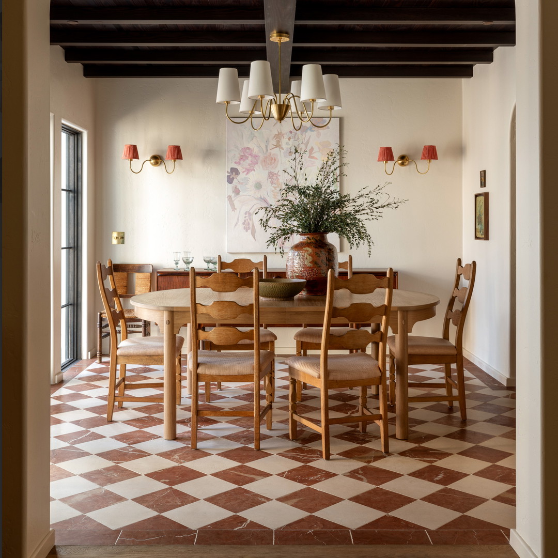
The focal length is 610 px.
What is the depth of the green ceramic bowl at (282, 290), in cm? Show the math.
Edges: (259, 287), (304, 287)
Physical size ≈ 29.9 cm
Size in the image = 304 - 259 = 45 px
Distance = focal length × physical size / size in the image = 610 × 29.9 / 45 = 405.3 cm
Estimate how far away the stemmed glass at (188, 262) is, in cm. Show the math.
Edges: (189, 251), (185, 269)
Physical size ≈ 19.4 cm
Size in the image = √((189 - 185)² + (269 - 251)²) = 18 px
Distance = focal length × physical size / size in the image = 610 × 19.4 / 18 = 657.4 cm
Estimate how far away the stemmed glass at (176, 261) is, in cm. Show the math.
Edges: (176, 251), (176, 269)
Physical size ≈ 19.2 cm
Size in the image = 269 - 251 = 18 px
Distance = focal length × physical size / size in the image = 610 × 19.2 / 18 = 650.7 cm
